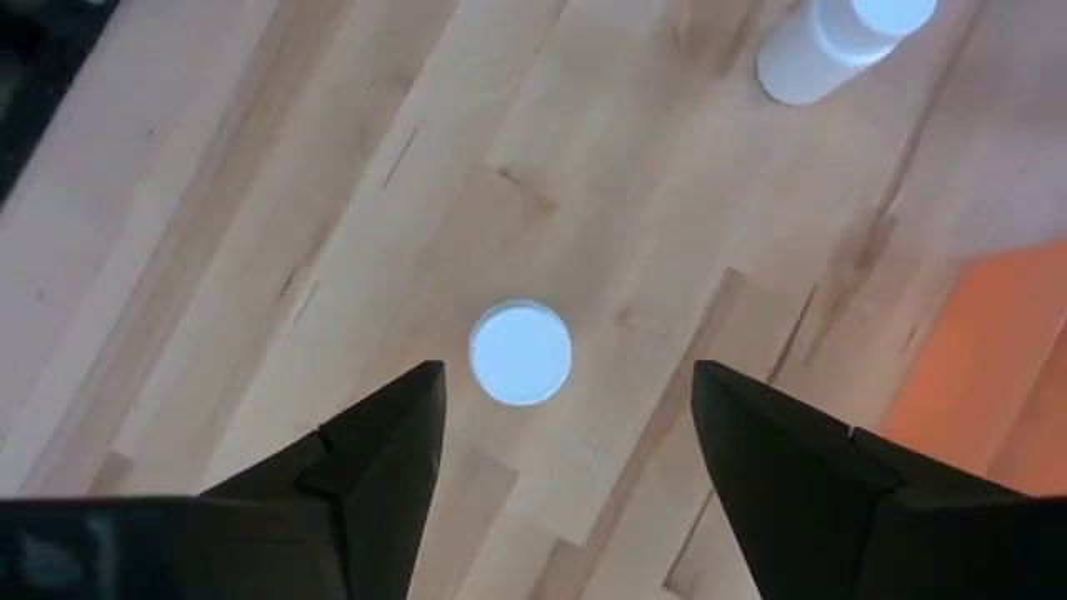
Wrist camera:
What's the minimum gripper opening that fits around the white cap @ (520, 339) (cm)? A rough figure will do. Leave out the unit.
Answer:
4
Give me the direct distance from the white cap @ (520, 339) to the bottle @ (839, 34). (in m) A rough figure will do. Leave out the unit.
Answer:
0.17
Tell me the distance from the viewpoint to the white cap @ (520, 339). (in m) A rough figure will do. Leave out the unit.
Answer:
0.20
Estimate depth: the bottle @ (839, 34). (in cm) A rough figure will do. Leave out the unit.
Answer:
21
